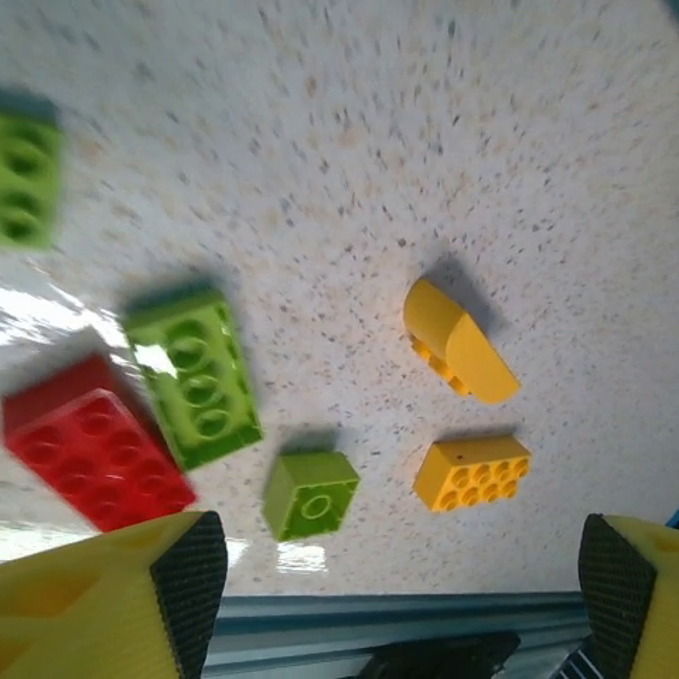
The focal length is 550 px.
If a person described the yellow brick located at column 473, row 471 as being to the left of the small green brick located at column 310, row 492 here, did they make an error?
yes
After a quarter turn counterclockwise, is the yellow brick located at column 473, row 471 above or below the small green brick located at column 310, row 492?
above
